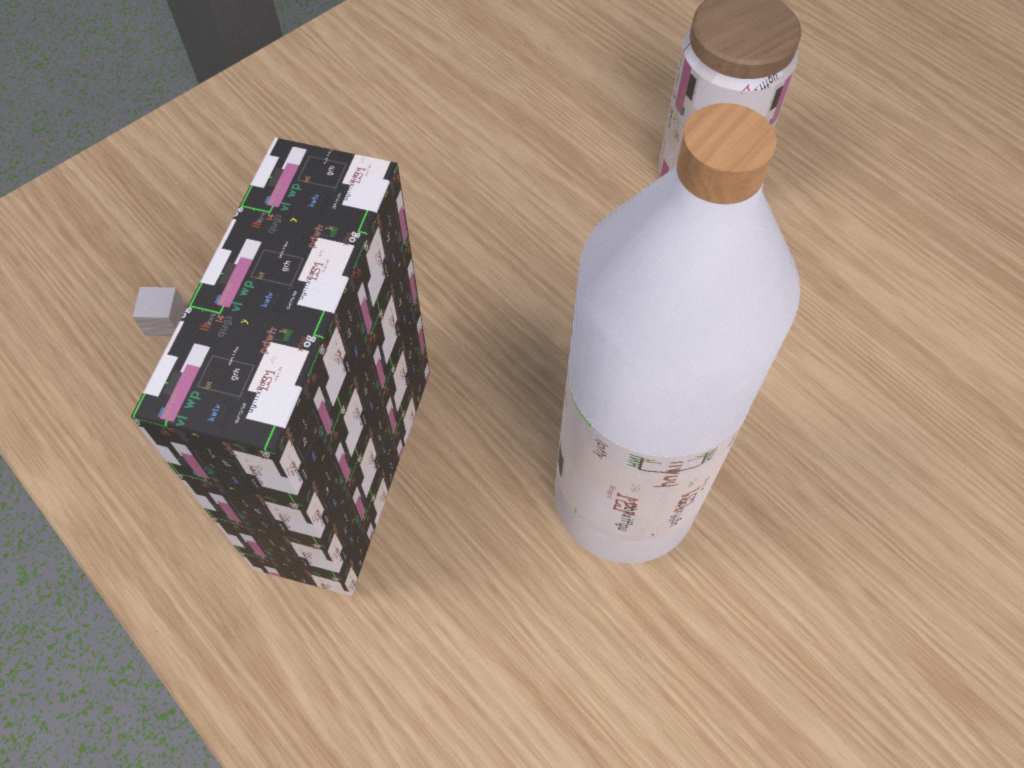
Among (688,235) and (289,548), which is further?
(289,548)

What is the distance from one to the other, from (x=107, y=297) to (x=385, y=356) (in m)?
0.26

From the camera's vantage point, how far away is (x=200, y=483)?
427 mm

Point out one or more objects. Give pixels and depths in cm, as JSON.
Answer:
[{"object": "bottle", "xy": [672, 339], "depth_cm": 34.4}, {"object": "box", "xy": [297, 366], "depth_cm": 38.3}]

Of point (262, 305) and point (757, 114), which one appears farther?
point (262, 305)

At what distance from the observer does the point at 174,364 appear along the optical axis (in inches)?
15.11

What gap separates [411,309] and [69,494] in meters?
0.25

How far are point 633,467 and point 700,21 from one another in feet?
1.01

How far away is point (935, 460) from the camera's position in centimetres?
58.7

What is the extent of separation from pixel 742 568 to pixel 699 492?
10.0 cm

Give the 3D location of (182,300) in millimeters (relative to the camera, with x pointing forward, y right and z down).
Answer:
(633, -225, -57)

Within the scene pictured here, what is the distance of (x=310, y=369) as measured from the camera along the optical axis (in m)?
0.38

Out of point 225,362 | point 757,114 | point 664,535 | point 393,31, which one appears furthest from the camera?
point 393,31

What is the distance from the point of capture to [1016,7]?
788mm

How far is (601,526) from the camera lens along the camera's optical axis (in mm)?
514

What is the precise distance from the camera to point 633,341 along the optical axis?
0.35 metres

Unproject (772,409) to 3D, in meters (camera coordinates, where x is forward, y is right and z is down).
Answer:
(0.604, 0.169, 0.017)

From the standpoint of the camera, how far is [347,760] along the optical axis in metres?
0.50
